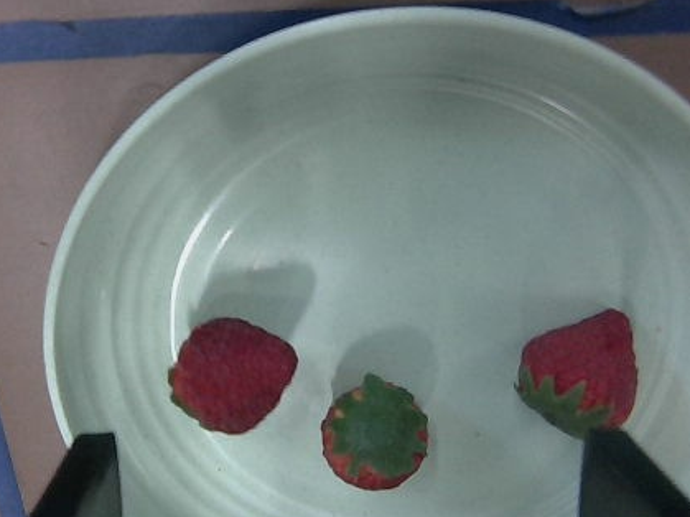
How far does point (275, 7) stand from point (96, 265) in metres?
0.082

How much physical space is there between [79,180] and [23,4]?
1.89 inches

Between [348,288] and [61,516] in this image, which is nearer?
[61,516]

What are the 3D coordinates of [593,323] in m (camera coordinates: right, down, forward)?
(0.067, 0.018, 0.214)

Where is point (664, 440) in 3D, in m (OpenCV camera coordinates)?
(0.092, 0.053, 0.228)

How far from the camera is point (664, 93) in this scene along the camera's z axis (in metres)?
0.179

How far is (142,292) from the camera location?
0.697 ft

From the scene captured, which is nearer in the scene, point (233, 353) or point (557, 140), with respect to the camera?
point (557, 140)

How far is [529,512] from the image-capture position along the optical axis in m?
0.246

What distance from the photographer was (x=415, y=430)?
217 mm

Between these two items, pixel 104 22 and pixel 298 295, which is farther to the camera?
pixel 298 295

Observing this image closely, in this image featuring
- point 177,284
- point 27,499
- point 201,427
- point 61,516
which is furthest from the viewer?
point 27,499

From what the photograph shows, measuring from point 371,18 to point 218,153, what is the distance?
52 mm

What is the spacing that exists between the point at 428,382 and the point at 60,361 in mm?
107

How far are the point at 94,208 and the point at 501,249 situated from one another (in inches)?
4.27

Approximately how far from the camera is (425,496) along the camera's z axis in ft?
0.814

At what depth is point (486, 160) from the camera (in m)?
0.201

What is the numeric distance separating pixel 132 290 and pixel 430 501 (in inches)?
4.61

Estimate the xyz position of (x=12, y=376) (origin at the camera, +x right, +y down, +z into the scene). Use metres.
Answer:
(-0.107, 0.038, 0.240)

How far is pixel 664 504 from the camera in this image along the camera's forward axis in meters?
0.119

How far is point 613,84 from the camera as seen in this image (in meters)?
0.182

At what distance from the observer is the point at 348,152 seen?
0.658 feet

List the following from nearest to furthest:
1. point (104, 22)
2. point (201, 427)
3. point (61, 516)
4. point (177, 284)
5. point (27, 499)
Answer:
point (61, 516)
point (104, 22)
point (177, 284)
point (201, 427)
point (27, 499)
